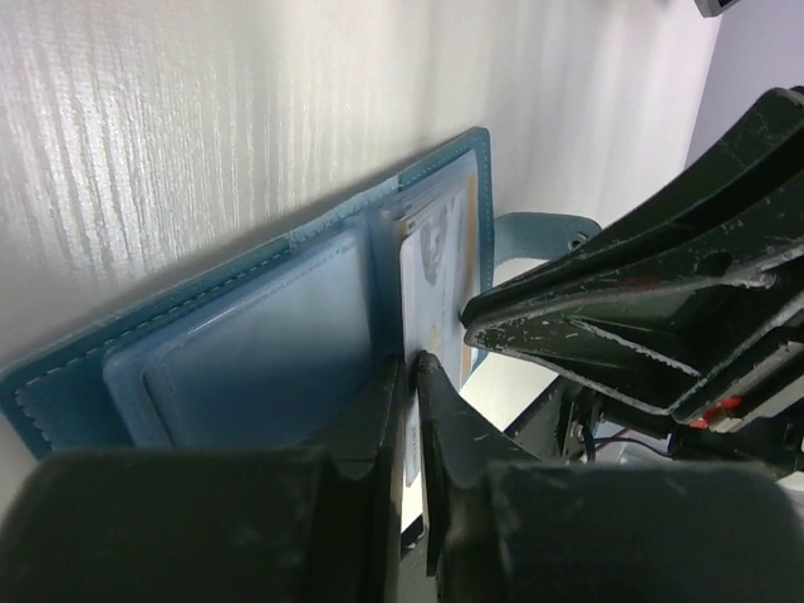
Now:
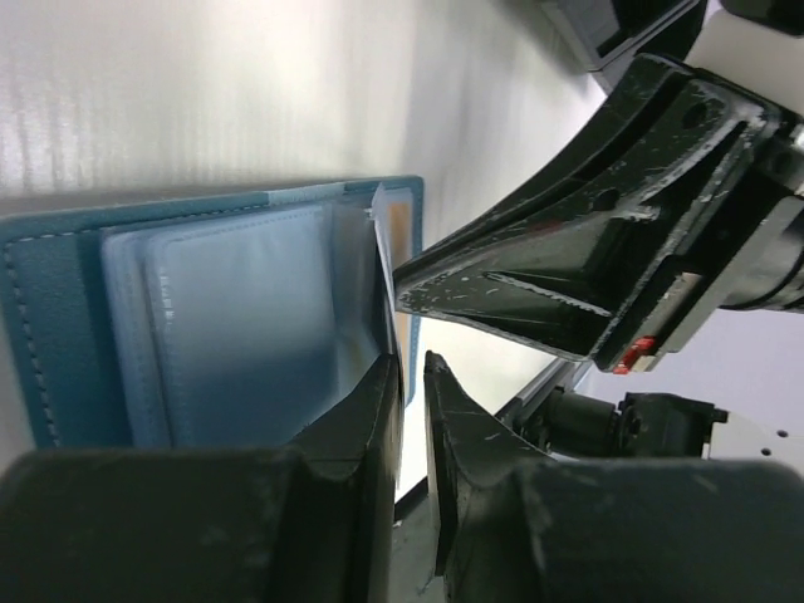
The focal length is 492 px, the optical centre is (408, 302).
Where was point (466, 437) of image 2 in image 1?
on the gripper
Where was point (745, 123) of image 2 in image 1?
out of view
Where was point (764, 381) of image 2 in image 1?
out of view
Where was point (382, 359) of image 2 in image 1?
on the gripper
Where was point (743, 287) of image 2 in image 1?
out of view
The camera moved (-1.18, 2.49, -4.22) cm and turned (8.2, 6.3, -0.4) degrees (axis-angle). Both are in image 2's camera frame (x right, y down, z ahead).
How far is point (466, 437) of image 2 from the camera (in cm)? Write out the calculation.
Match in image 1: it moves with the camera, so can't triangulate
Depth ≈ 8.3 cm
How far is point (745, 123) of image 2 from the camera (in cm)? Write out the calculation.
Match in image 1: out of view, so can't triangulate
Depth ≈ 13.5 cm
